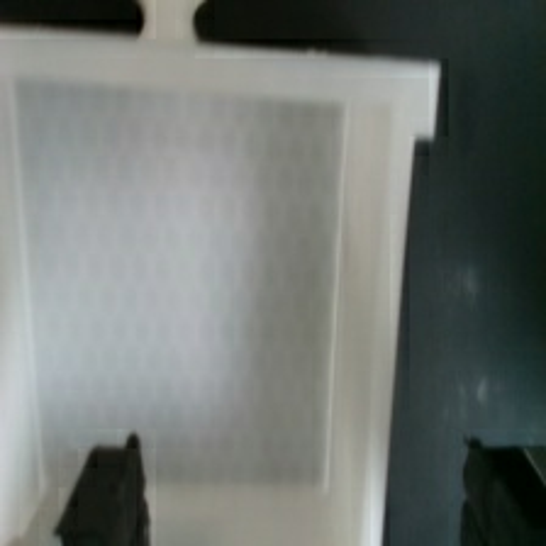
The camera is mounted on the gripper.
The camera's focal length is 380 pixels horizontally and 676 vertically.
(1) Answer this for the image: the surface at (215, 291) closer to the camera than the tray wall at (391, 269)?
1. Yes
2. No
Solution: 2
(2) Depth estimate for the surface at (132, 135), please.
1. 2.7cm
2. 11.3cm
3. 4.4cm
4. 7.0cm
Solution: 2
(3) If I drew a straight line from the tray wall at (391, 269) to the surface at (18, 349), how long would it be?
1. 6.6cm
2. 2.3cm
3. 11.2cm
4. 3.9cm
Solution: 3
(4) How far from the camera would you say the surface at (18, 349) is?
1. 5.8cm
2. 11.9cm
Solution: 2
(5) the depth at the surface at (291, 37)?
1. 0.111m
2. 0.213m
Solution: 1
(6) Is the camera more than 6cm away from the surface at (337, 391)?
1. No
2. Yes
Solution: 2
